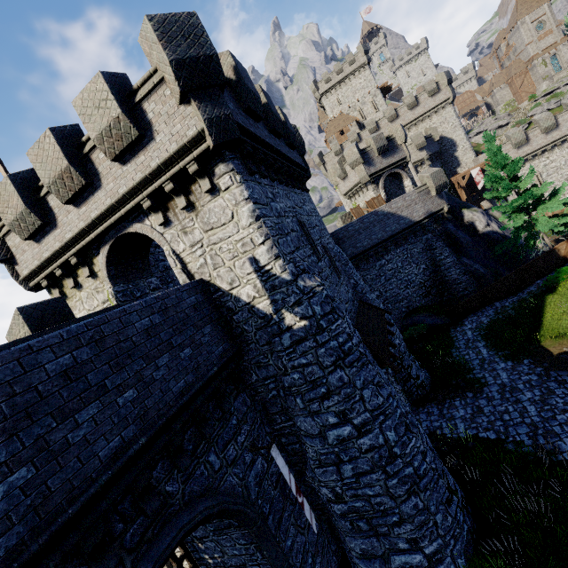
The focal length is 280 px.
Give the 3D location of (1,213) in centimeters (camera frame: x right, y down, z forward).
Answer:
(-982, -245, 987)

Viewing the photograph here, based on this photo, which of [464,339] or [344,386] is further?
[464,339]

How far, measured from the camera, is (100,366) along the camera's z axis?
538 cm

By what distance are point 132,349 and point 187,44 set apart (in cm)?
752

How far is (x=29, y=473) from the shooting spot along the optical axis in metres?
3.97

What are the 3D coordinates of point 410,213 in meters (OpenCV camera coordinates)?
(10.76, -6.00, 24.16)

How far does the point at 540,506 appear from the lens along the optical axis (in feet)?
28.4

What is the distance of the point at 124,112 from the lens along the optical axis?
7723 mm

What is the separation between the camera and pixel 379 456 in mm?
8055

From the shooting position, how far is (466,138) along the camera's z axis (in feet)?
136

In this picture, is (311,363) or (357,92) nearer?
(311,363)

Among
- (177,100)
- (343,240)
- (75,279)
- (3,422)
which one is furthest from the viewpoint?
(343,240)

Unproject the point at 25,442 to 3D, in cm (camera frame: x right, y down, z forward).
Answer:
(-370, 227, 406)

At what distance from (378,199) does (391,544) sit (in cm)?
2603

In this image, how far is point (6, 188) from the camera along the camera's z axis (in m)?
9.52

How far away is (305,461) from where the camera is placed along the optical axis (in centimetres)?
976

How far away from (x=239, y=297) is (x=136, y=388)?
3981mm

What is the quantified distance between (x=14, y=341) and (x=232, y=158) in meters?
7.57

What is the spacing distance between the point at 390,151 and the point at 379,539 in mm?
29948

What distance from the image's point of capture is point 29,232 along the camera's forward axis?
32.9 ft

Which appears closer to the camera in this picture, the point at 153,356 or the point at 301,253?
the point at 153,356

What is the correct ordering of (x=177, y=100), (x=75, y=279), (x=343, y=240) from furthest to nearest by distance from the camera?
(x=343, y=240), (x=75, y=279), (x=177, y=100)

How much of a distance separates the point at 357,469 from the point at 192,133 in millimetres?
10491
